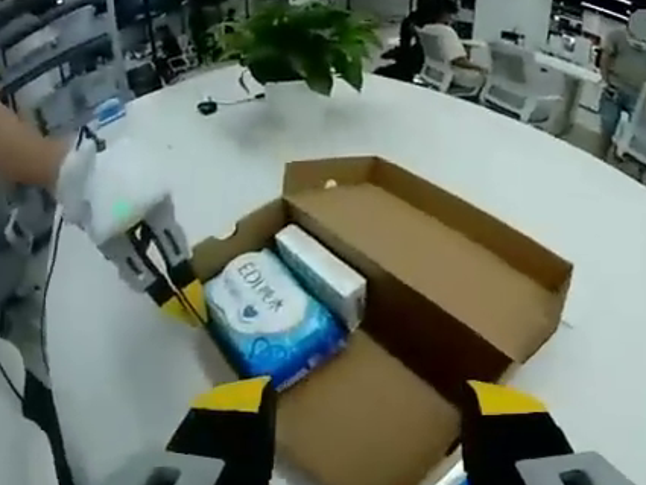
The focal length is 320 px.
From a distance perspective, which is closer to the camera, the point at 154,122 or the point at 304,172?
the point at 304,172

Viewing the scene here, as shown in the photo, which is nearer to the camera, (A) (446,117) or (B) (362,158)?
(B) (362,158)

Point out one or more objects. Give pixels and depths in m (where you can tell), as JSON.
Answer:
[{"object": "white table", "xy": [639, 327]}, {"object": "wipes pack", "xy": [274, 312], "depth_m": 0.277}, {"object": "potted plant", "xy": [295, 41], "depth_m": 0.571}]

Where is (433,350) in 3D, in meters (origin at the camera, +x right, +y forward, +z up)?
(0.094, 0.255, -0.094)

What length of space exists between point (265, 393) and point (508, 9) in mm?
5907

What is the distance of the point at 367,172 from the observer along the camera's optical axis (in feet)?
1.447

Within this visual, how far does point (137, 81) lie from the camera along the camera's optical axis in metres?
3.275

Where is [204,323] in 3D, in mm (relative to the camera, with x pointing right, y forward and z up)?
(-121, 303, -81)

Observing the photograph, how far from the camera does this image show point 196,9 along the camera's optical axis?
4012 mm

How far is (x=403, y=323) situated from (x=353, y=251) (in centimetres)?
7.9

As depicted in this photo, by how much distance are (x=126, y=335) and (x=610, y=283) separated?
0.659 m

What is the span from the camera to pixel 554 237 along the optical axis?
40.1cm

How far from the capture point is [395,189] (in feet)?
1.381

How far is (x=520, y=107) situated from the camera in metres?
1.895

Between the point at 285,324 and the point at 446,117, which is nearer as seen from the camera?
the point at 285,324

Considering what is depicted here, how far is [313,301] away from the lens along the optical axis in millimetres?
291

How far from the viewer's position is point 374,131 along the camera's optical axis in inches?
27.69

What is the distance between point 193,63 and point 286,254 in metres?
5.267
